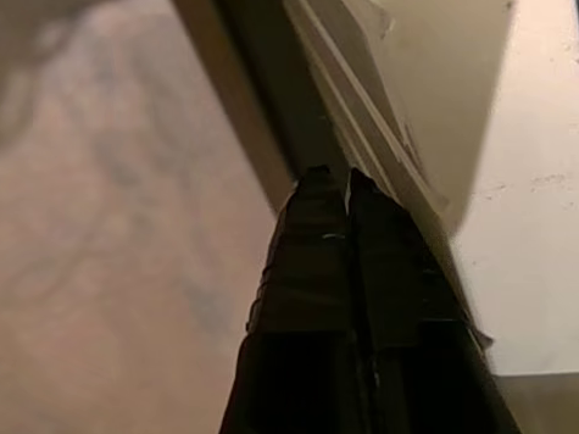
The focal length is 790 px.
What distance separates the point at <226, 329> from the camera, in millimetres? 623
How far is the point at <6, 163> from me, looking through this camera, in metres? 0.517
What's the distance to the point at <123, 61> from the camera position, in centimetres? 50.0
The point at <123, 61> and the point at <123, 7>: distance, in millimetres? 34
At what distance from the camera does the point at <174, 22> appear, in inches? 19.5
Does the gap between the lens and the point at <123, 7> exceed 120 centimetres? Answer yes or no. No
